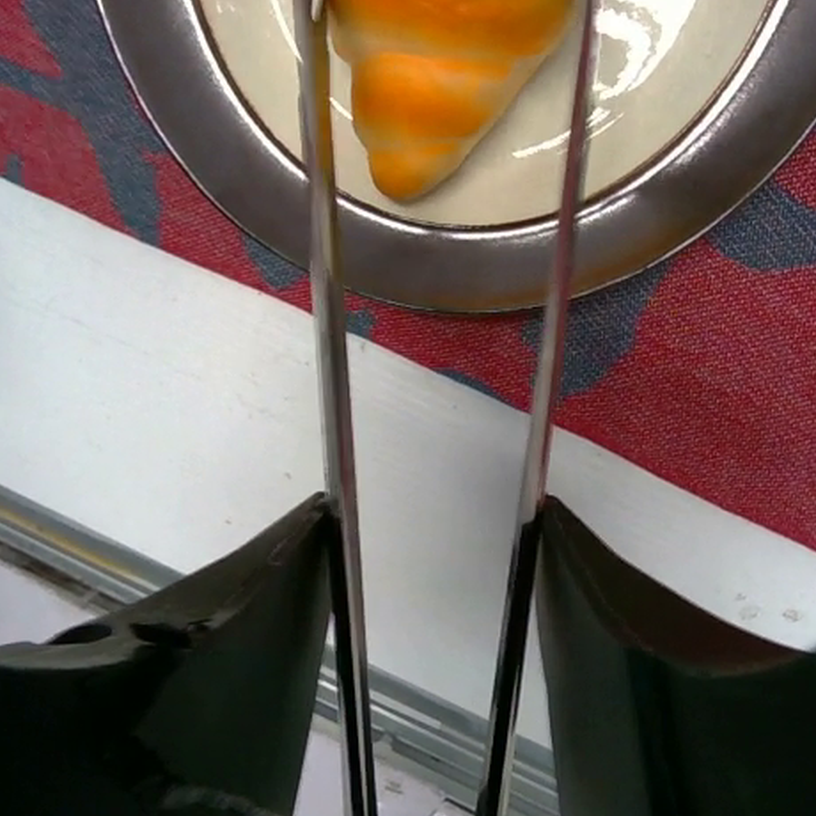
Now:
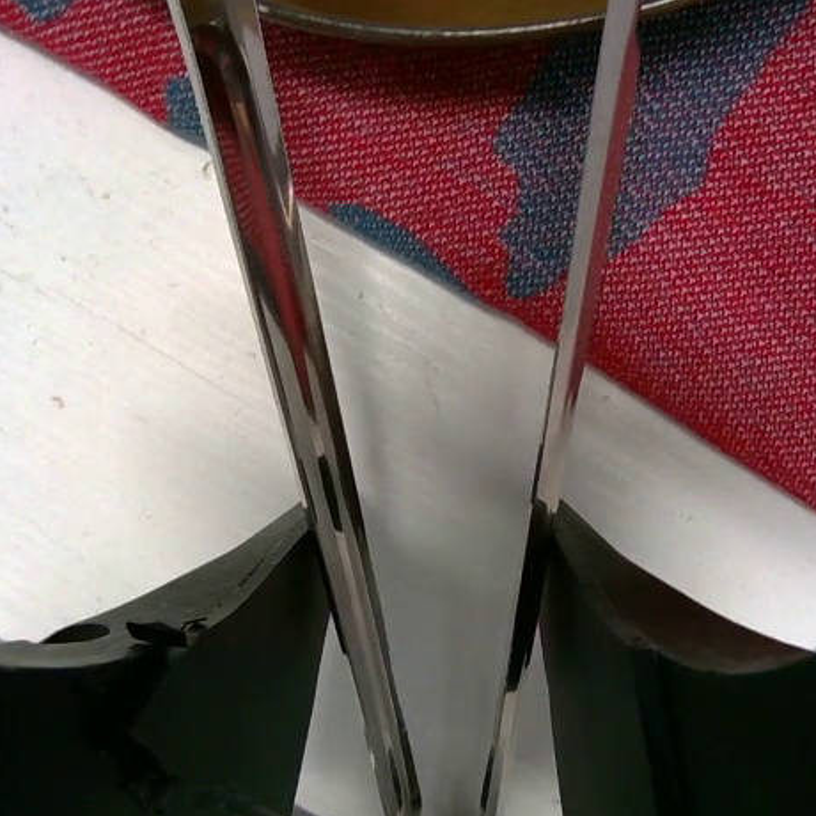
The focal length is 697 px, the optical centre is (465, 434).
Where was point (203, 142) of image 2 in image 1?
[360, 335]
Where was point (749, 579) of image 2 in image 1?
[691, 550]
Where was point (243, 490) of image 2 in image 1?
[396, 519]
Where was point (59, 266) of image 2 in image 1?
[283, 404]
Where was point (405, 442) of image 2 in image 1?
[486, 487]
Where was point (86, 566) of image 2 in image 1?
hidden
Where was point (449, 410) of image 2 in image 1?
[509, 468]
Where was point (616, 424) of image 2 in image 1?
[604, 469]
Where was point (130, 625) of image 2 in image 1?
on the gripper
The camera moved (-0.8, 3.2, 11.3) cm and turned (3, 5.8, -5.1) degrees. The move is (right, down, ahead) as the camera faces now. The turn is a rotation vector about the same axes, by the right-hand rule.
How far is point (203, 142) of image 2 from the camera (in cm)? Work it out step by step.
Match in image 1: (360, 335)
Lens distortion: small
With the camera's turn undone = (360, 335) rotated by (-3, -5.8, 5.1) degrees = (295, 358)
Disparity in y = 358 - 142 = 216 px
Pixels from centre = 358 - 434 = -76 px
Depth = (focal length * move down - pixels from centre * move ahead) / disparity = (697 * 3.2 - (-76) * 11.3) / 216 = (2230.4 - (-858.8)) / 216 = 3089.2 / 216 = 14.3 cm
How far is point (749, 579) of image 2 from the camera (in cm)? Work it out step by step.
Match in image 1: (691, 550)
Lens distortion: small
With the camera's turn undone = (691, 550) rotated by (-3, -5.8, 5.1) degrees = (605, 601)
Disparity in x = 605 - 749 = -144 px
Pixels from centre = 605 - 465 = 140 px
Depth = (focal length * move right - pixels from centre * move ahead) / disparity = (697 * (-0.8) - 140 * 11.3) / (-144) = (-557.6 - 1582) / (-144) = -2139.6 / (-144) = 14.9 cm
